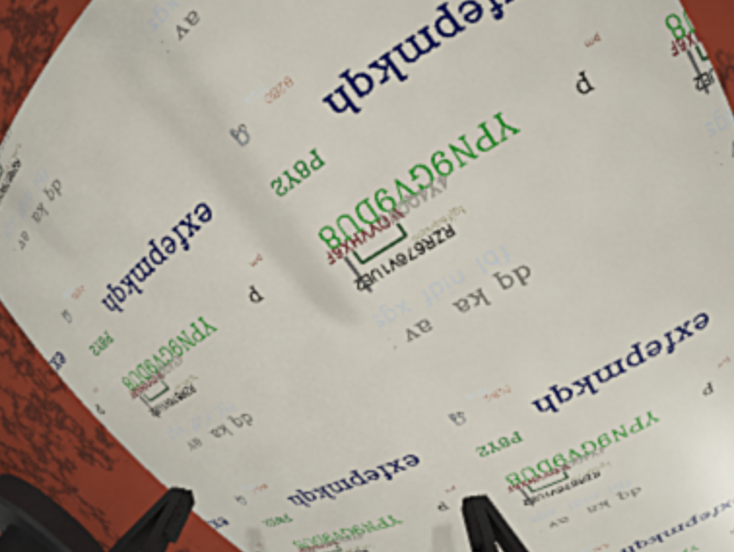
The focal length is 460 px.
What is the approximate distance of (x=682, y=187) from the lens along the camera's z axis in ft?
0.27

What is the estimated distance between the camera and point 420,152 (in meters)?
0.09

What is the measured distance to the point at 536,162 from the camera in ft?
0.28

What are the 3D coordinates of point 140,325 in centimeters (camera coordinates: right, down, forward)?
(-6.5, 1.4, 12.1)

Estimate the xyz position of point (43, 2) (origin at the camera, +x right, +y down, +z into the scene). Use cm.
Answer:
(-8.6, -7.3, 8.6)

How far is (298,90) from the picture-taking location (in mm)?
89

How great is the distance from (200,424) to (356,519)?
6.1 cm

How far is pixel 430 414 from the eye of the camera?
116 mm

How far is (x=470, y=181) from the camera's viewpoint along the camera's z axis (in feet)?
0.30

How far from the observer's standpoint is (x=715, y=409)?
0.331ft

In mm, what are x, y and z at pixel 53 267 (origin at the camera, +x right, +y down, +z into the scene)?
(-97, -4, 119)

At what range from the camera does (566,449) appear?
114mm

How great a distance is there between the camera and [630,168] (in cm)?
8.3

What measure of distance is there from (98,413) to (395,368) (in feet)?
0.37
